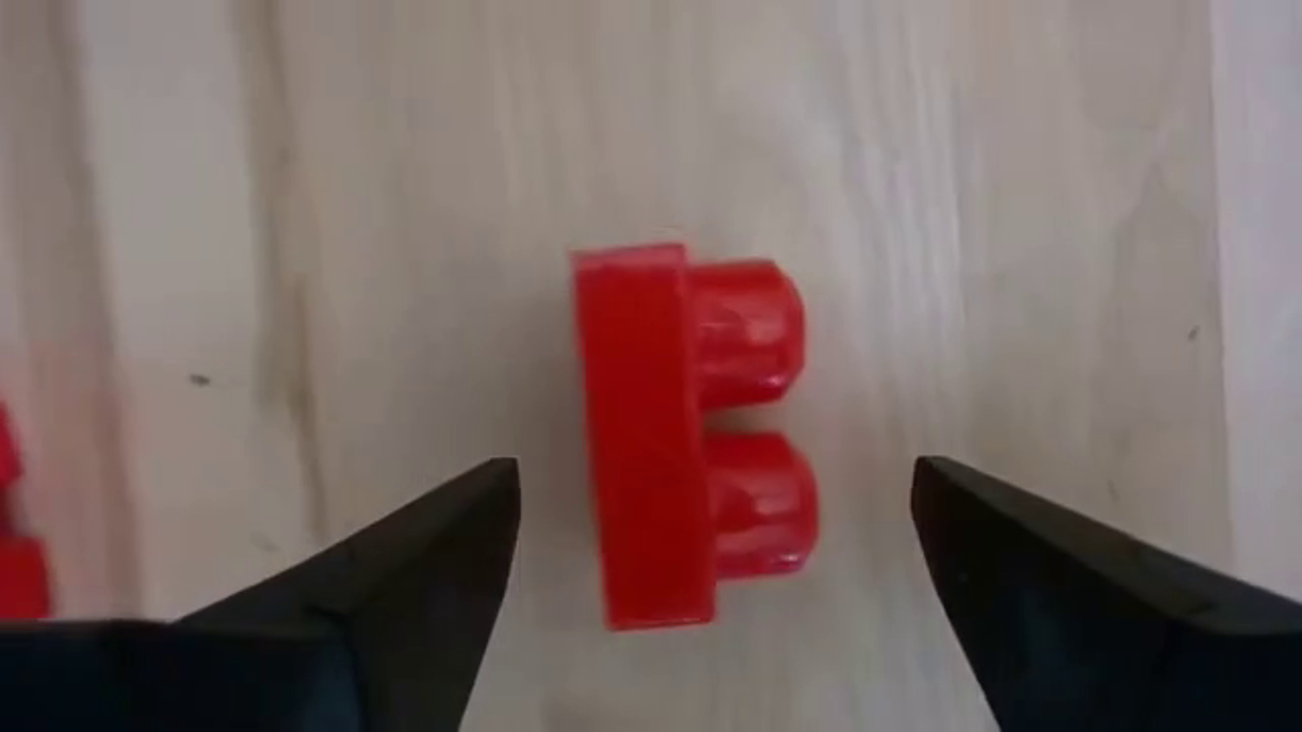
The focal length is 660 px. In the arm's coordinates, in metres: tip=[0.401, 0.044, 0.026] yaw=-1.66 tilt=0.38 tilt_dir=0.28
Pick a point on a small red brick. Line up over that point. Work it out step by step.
Small red brick: at (690, 434)
Going straight down, the gripper lands at: (721, 481)
Offset right in the picture ≈ -0.005 m
Offset up in the picture ≈ 0.009 m
Picture right, in the arm's axes = (cos(yaw), sin(yaw)) = (cos(-1.66), sin(-1.66)) = (-0.089, -0.996)
Picture up, in the arm's axes = (-sin(yaw), cos(yaw)) = (0.996, -0.089)
Move = offset right · picture right + offset up · picture up = -0.005 · (-0.089, -0.996) + 0.009 · (0.996, -0.089) = (0.009, 0.004) m
Goal = tip + move = (0.401, 0.044) + (0.009, 0.004) = (0.410, 0.048) m
Distance to move = √(0.009² + 0.004²) = 0.010 m
Already lined up (within 0.02 m)? 0.010 < 0.02, so yes
